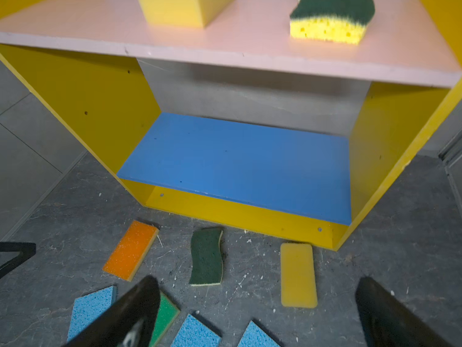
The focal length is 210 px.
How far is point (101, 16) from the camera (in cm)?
22.6
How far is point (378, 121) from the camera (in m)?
0.307
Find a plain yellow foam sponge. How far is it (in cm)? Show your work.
Position in the image: (174, 3)
Opposite edges: (140, 5), (227, 5)
Span in pixels = 227 - 140 = 87 px
Physical span ~ 8.6 cm
Distance = focal length * physical span / span in pixels = 210 * 8.6 / 87 = 20.8 cm
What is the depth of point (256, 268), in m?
0.456
